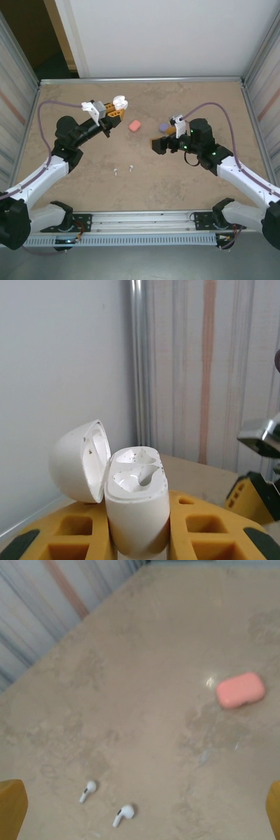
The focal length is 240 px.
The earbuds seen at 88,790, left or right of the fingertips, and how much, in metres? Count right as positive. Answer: -0.082
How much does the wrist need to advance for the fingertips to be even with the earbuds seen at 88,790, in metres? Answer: 0.176
